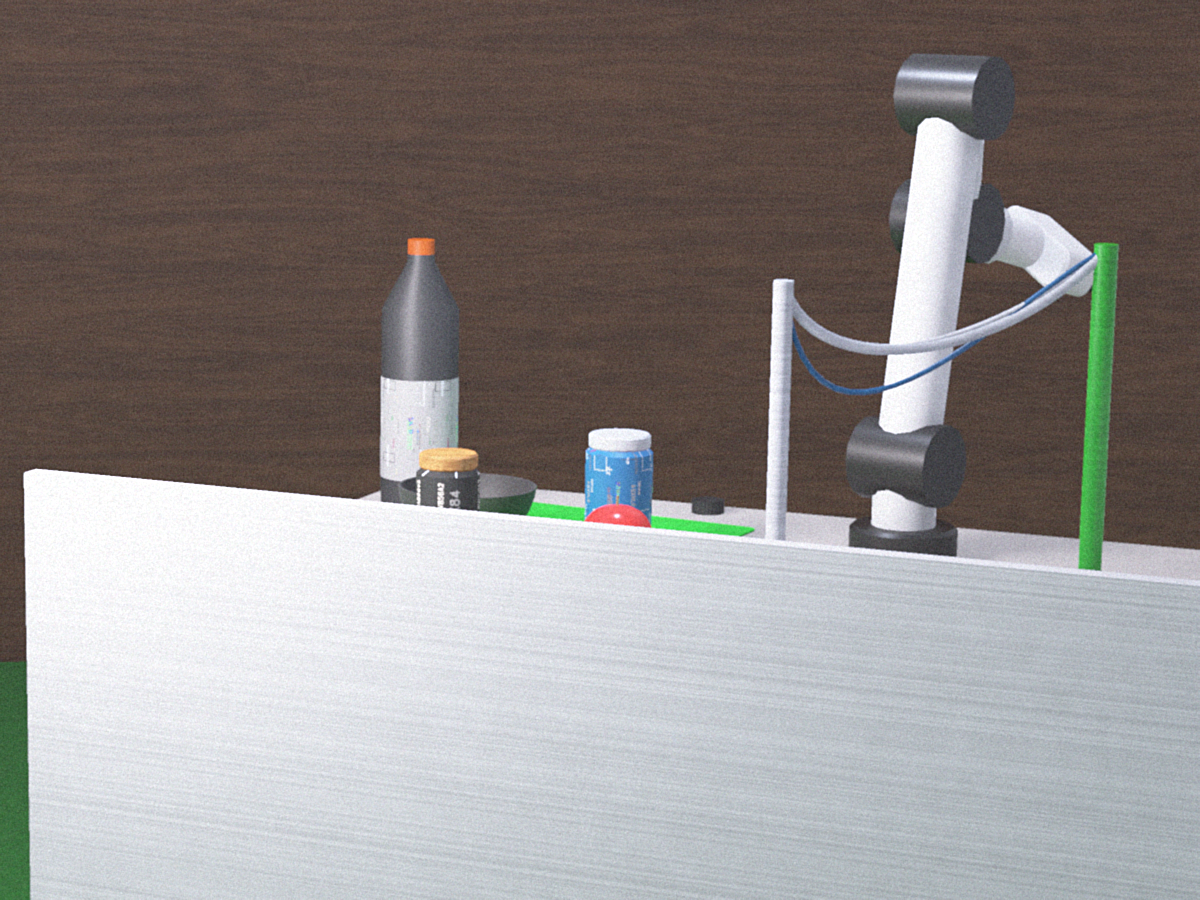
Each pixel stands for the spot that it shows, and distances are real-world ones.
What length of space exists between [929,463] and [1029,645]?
0.66m

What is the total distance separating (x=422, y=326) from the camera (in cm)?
309.4

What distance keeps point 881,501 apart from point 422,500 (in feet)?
1.72

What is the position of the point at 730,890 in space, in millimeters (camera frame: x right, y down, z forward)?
(113, 380, 2380)

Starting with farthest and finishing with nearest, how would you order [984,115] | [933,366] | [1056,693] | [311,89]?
[311,89], [984,115], [933,366], [1056,693]

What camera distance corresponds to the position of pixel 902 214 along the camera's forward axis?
3055mm

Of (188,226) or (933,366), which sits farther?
(188,226)

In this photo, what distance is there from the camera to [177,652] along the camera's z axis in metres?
2.54

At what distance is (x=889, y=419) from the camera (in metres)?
2.93

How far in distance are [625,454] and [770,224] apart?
8.995 feet

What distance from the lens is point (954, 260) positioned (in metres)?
2.92

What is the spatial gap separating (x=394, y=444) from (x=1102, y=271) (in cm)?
88.6

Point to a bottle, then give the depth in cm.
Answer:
(417, 368), 310.2 cm

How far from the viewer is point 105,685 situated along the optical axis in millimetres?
2578

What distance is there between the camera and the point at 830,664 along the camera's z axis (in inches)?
91.17

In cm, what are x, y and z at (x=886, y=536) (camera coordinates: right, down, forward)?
(30.3, 9.1, 291.2)

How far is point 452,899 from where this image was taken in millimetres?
2479

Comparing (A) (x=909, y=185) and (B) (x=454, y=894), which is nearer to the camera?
(B) (x=454, y=894)
